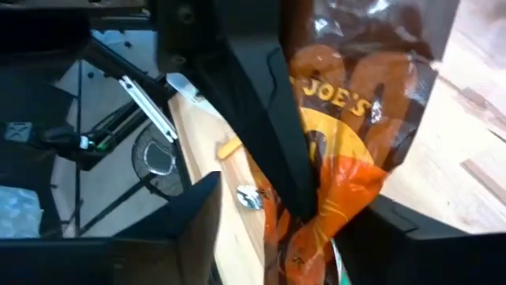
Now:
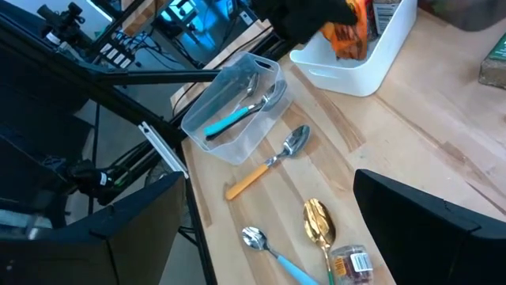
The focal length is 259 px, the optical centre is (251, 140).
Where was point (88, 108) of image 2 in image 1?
[70, 78]
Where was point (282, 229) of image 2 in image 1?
hidden
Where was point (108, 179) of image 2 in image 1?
[90, 143]
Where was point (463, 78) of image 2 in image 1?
[487, 16]
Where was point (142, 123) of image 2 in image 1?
[124, 77]
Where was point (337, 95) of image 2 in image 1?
hidden
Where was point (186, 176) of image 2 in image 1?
[174, 137]
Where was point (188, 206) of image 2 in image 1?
[177, 167]
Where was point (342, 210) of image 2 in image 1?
hidden
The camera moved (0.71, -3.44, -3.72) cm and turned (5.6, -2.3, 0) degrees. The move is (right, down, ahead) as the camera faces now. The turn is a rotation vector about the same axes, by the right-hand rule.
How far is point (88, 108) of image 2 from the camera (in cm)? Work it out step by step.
In image 1: (70, 78)
Lens distortion: small
Corrected for the turn = (70, 78) rotated by (-5.6, 2.3, 0) degrees = (88, 105)
Parallax in y = 105 - 108 = -3 px, too small to triangulate
Depth ≈ 323.8 cm
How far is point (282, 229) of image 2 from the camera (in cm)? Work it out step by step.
In image 1: hidden, so can't triangulate
Depth ≈ 38.5 cm
